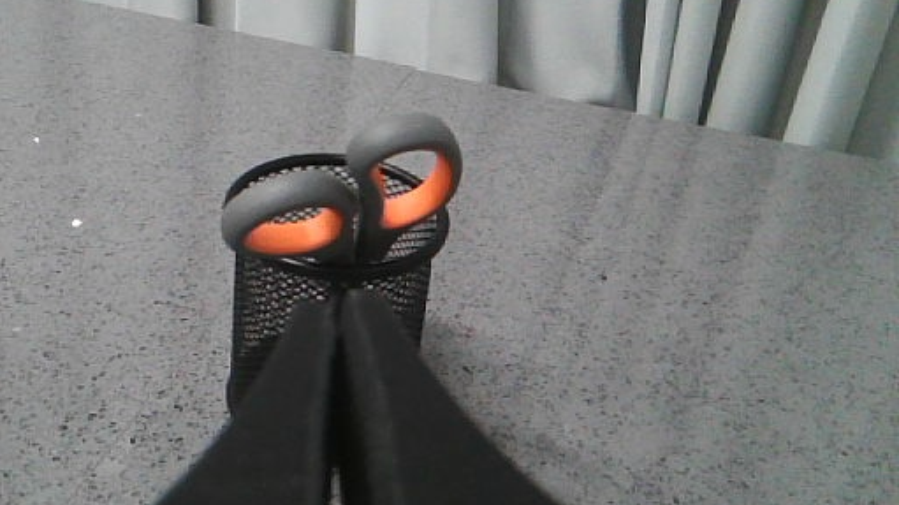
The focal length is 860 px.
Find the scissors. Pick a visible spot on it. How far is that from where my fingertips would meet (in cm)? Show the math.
Where the fingertips would meet: pixel (348, 360), depth ≈ 11.7 cm
Scissors: pixel (333, 224), depth ≈ 29.2 cm
Forward = object depth − fingertip depth = 29.2 − 11.7 = 17.5 cm
Right of the fingertips ≈ -0.4 cm
Down from the fingertips ≈ 0.2 cm
Total distance = √(forward² + right² + down²) = √(17.5² + (-0.4)² + 0.2²) = 17.5 cm
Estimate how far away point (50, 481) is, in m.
0.32
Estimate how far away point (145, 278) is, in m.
0.44
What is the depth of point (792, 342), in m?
0.44
